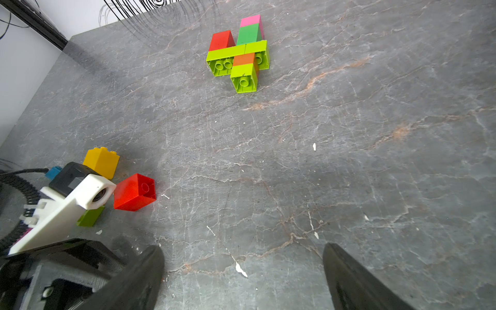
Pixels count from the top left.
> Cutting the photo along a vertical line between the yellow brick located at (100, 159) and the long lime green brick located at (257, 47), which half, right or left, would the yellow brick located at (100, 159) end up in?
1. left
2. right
1
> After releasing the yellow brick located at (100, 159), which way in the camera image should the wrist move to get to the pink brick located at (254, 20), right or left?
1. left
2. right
2
